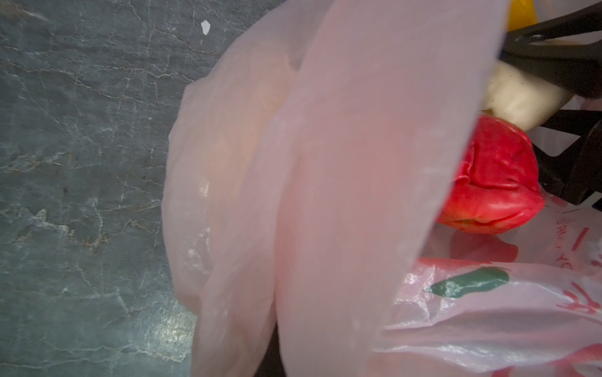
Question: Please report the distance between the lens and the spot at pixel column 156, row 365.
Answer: 12.3 cm

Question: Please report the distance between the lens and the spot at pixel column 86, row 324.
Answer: 11.8 cm

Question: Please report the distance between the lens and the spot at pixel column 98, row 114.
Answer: 13.2 cm

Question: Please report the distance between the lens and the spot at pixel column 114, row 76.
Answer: 13.7 cm

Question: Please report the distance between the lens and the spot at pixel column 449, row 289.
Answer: 10.1 cm

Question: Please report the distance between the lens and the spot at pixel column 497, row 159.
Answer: 11.7 cm

